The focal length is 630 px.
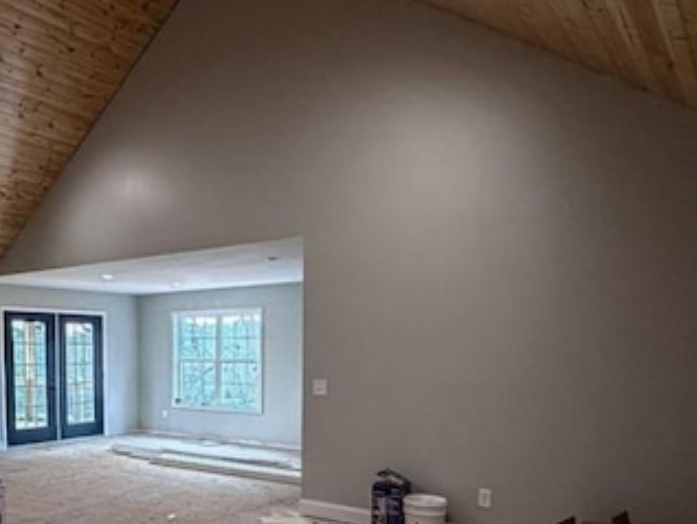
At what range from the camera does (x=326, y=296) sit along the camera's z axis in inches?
206

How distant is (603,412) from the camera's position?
401 cm

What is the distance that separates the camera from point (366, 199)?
5.09 m

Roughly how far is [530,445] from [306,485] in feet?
6.65

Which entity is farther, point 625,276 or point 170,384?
point 170,384

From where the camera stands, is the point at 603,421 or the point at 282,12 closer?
the point at 603,421

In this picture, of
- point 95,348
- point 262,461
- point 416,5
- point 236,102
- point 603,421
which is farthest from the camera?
point 95,348

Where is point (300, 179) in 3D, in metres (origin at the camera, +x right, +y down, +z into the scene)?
(-0.41, -0.68, 5.43)

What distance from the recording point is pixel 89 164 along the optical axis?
714cm

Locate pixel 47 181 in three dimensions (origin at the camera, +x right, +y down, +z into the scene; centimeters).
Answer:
(-348, -90, 748)

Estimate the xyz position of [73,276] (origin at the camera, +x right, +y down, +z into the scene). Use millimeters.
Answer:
(-3461, 204, 8064)

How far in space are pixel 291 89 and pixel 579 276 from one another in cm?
289

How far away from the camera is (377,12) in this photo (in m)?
5.14

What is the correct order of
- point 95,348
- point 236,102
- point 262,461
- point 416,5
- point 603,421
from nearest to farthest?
1. point 603,421
2. point 416,5
3. point 236,102
4. point 262,461
5. point 95,348

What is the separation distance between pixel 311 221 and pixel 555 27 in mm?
2415

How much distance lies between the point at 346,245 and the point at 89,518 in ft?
10.4

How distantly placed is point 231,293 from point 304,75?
4457 mm

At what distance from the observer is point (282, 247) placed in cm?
580

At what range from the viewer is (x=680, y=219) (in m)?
3.90

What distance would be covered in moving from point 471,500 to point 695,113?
2950 mm

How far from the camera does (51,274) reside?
7.80 metres

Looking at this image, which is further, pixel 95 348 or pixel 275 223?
pixel 95 348

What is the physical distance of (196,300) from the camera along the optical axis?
31.7 feet
